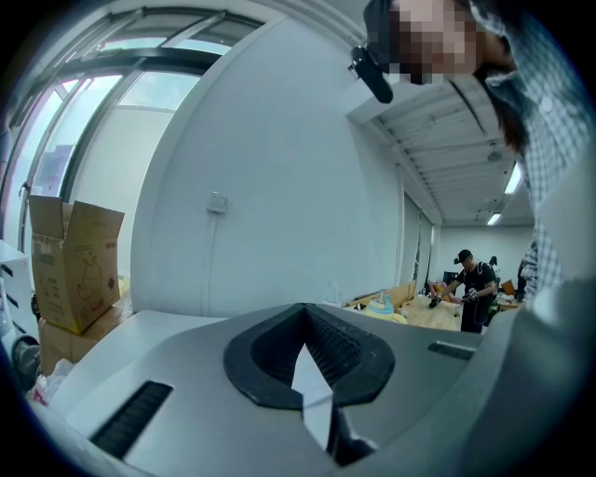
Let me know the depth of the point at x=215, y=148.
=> About 57.0 centimetres
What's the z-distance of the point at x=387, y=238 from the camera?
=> About 143.5 centimetres
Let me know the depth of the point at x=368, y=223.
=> About 119.9 centimetres
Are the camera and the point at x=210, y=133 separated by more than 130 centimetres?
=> No
